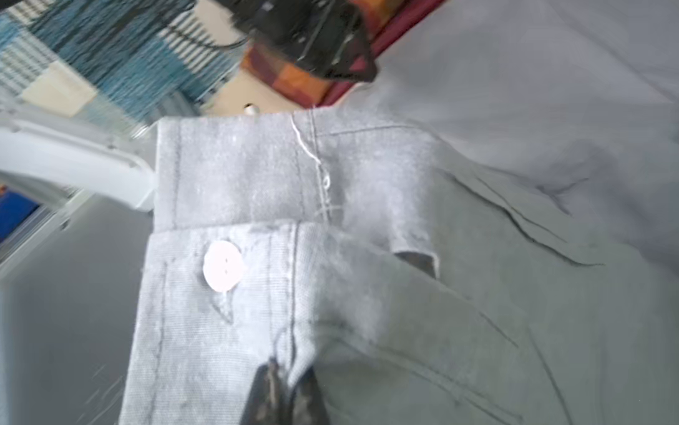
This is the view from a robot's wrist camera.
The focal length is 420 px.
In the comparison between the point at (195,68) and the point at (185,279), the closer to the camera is the point at (185,279).
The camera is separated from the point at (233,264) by 11.7 cm.
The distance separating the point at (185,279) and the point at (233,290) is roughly 1.6 cm.
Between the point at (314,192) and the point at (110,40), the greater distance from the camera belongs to the point at (110,40).
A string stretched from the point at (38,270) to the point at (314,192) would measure 75.8 cm.
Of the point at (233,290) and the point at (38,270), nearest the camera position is the point at (233,290).
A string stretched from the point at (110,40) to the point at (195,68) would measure 16.1 cm.
